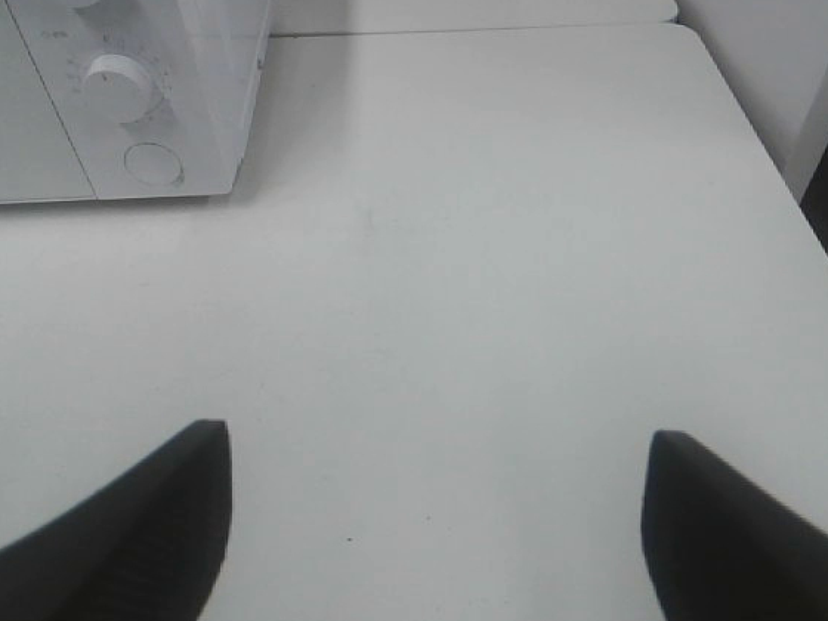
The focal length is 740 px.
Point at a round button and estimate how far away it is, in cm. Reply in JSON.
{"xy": [154, 164], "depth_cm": 49.2}
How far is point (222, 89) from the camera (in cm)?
49.5
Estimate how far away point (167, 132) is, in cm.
47.5
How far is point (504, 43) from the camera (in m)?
0.675
